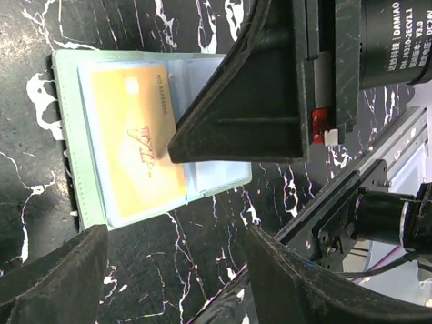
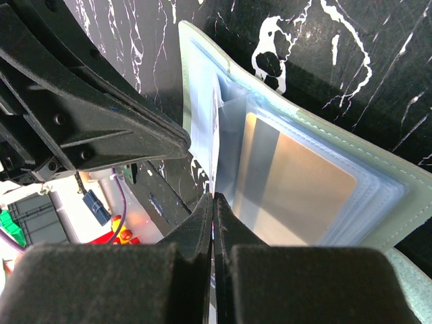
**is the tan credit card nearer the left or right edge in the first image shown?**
left

